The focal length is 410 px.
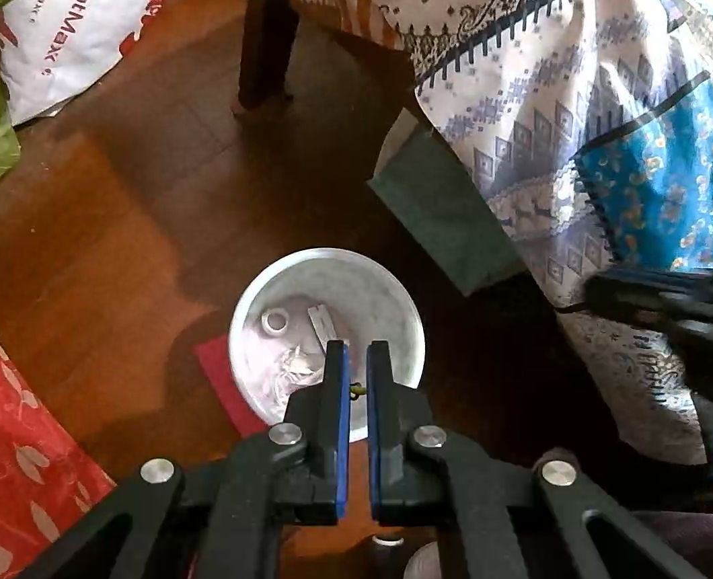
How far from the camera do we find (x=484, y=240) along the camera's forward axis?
56.1 cm

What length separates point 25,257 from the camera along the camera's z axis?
1.530ft

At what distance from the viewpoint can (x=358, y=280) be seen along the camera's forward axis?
0.437m

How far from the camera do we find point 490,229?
54.3 centimetres

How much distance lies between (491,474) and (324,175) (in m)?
0.600

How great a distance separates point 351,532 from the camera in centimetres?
53.2

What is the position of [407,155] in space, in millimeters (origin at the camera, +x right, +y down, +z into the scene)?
(71, -188, 556)

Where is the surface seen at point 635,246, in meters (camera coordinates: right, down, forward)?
(0.208, -0.027, 0.257)

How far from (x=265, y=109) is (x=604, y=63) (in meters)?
0.534

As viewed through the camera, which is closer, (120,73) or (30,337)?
(30,337)

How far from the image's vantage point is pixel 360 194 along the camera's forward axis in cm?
63.7

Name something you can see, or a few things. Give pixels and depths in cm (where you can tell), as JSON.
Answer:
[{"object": "white round bin", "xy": [327, 329], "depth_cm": 55.3}, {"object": "white HotMax bag", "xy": [71, 33], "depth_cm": 42.3}, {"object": "red mat", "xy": [226, 382]}, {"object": "patterned quilt", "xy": [562, 53], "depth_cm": 20.8}]

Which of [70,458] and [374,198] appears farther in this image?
[374,198]

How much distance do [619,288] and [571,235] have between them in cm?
15.9

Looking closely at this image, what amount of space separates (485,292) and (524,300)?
0.083 metres

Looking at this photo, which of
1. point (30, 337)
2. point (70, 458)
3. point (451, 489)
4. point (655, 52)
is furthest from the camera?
point (30, 337)

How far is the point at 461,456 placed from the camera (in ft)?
0.245

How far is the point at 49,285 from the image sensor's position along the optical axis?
0.474 meters
